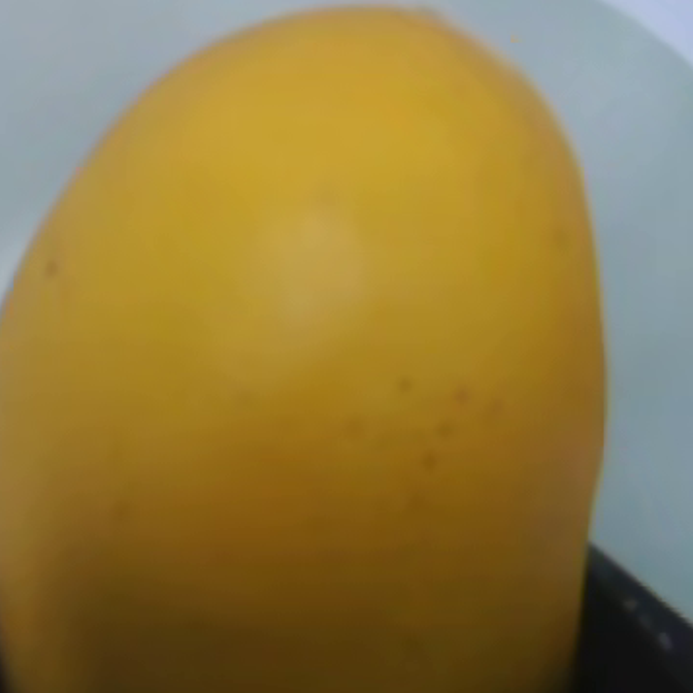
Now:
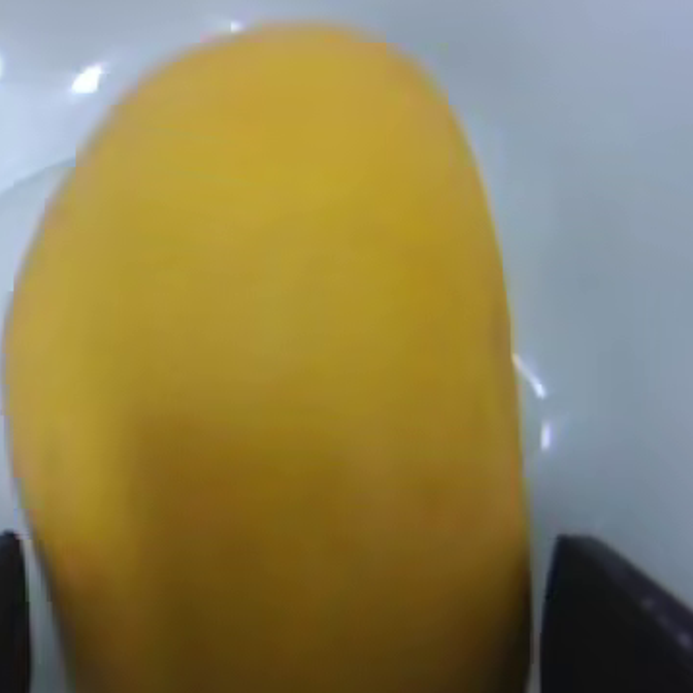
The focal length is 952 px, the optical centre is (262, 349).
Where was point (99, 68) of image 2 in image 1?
hidden
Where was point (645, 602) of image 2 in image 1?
on the gripper
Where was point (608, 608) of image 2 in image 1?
on the gripper
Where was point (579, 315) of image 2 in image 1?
hidden
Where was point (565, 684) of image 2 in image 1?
on the gripper
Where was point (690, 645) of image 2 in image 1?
on the gripper
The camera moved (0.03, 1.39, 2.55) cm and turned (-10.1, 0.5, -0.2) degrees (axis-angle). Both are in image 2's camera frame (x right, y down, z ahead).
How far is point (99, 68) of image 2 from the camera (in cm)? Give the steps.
In image 1: hidden, so can't triangulate
Estimated depth ≈ 14.8 cm
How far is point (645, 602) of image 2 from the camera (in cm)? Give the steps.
In image 1: it moves with the camera, so can't triangulate
Estimated depth ≈ 9.8 cm
